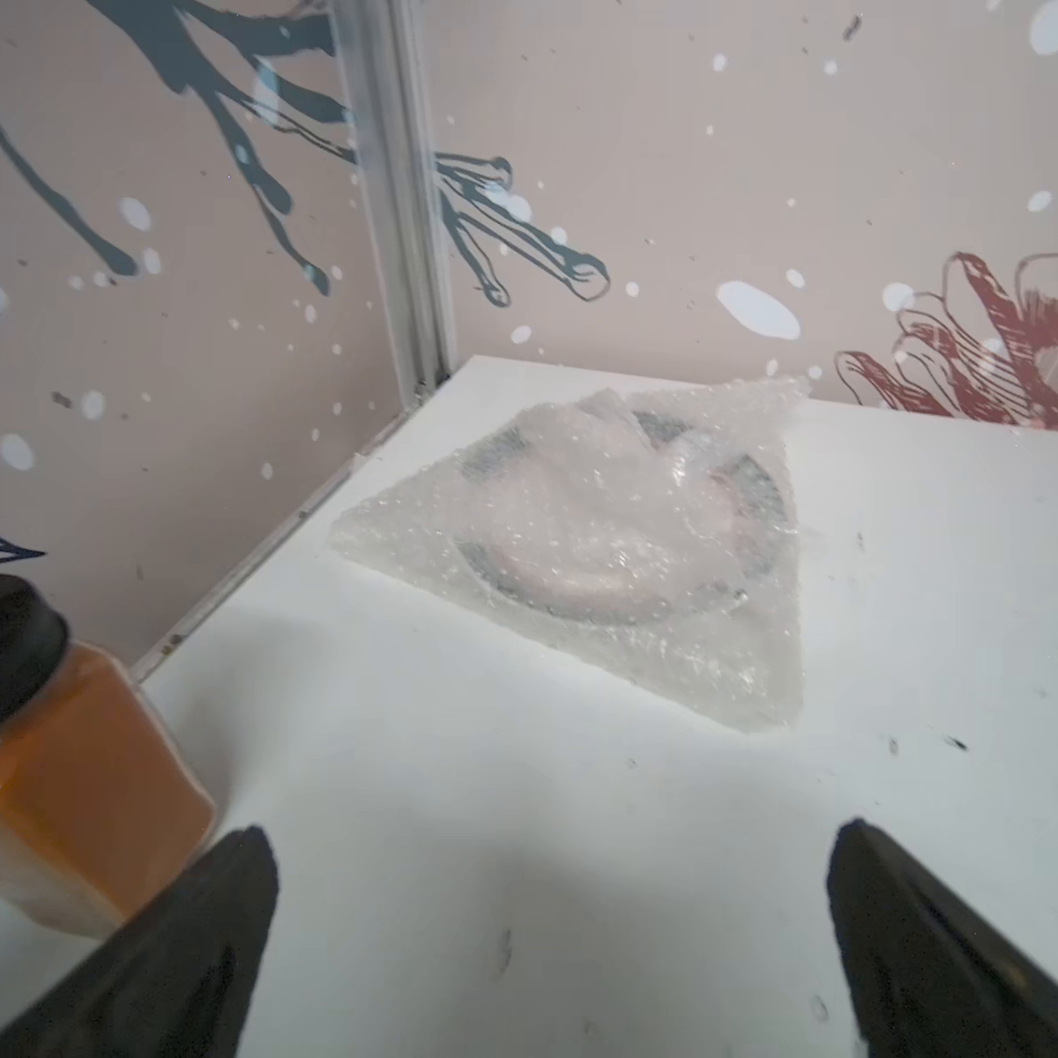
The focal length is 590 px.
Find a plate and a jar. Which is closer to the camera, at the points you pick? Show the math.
Plate: pixel (623, 530), depth ≈ 32.6 cm
Jar: pixel (9, 762), depth ≈ 14.1 cm
Depths: 14.1 < 32.6
Closer to the camera: jar
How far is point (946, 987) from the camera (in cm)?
6.9
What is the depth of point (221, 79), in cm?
36.5
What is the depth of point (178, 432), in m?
0.363
